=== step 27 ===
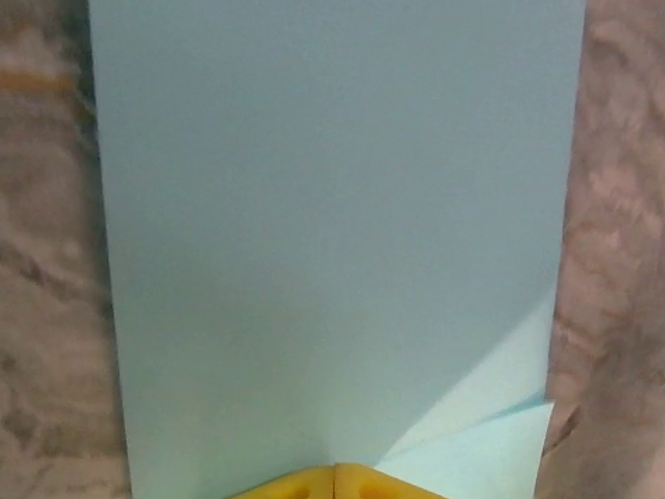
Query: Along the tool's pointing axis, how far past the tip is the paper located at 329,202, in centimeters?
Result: Approx. 1.7 cm.
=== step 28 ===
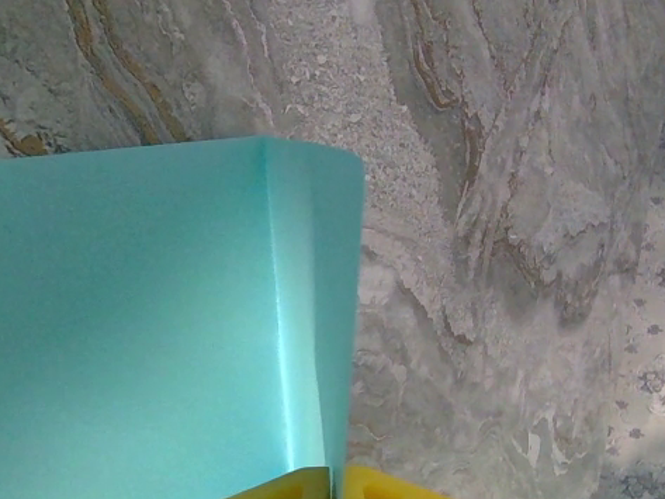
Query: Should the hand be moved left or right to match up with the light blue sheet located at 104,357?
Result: Left.
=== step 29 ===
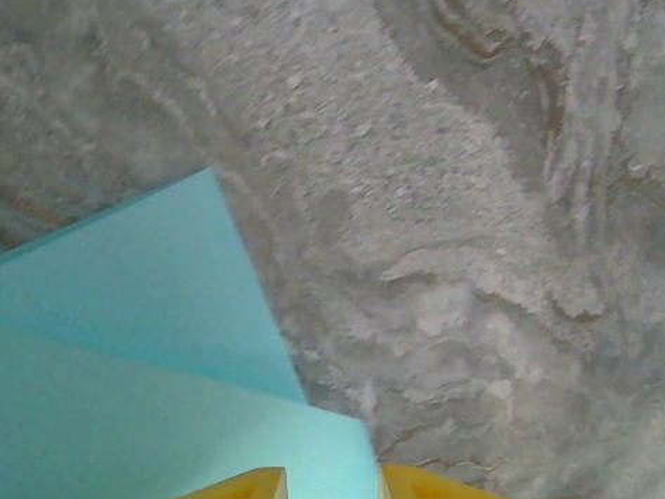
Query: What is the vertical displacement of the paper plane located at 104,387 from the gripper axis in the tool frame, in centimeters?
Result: 1.0 cm up.
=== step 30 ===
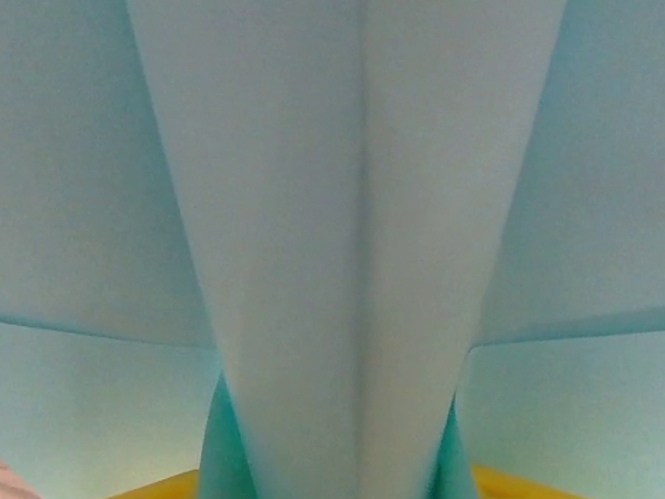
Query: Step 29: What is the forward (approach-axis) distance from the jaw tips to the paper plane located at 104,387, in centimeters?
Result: Approx. 1.6 cm.
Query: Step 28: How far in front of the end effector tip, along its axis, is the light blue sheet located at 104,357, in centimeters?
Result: Approx. 3.3 cm.
